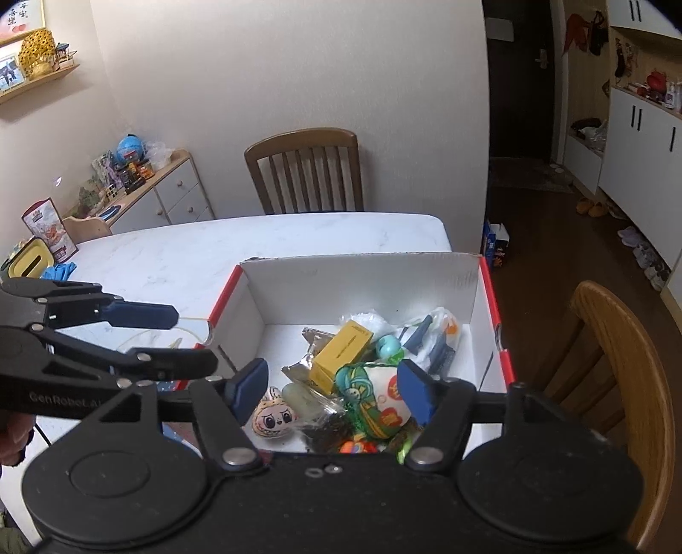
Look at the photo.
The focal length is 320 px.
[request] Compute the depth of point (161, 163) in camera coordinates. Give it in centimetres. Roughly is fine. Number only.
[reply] 120
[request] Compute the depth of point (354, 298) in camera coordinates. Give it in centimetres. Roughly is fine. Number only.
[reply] 38
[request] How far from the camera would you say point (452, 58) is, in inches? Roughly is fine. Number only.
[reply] 34
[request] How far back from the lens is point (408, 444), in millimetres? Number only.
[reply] 266
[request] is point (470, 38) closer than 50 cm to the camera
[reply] nope
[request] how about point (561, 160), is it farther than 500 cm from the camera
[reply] nope
